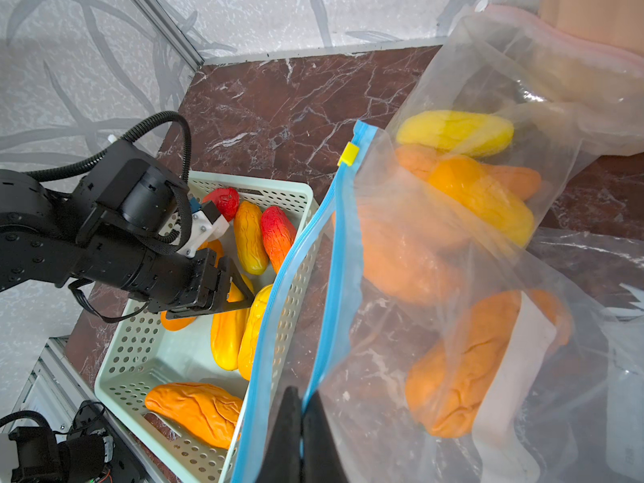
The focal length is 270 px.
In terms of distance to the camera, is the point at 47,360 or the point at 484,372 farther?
the point at 47,360

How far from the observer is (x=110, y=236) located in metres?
0.221

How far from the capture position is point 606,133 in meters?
0.279

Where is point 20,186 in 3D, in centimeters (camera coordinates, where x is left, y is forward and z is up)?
(21.6, 17.5, 3.7)

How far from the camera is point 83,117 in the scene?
1.747 ft

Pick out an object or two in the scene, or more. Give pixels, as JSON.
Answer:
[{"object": "small yellow slider", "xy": [350, 153]}, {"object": "clear zip-top bag", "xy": [464, 234]}]

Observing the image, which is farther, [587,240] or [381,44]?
[381,44]

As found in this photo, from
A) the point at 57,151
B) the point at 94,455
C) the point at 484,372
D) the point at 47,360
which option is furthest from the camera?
the point at 47,360

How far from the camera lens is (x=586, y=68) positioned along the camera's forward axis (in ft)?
0.772

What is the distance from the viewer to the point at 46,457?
1.091 ft

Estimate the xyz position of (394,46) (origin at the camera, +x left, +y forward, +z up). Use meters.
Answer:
(-0.118, 0.464, 0.301)

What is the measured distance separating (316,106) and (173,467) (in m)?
0.521

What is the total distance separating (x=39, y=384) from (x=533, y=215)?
0.907 metres

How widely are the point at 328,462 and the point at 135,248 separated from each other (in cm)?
25.6

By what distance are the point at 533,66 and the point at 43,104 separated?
30.25 inches

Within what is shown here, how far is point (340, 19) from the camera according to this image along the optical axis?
0.485 meters

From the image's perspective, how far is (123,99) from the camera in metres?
0.586

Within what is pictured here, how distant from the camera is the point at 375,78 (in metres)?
0.453
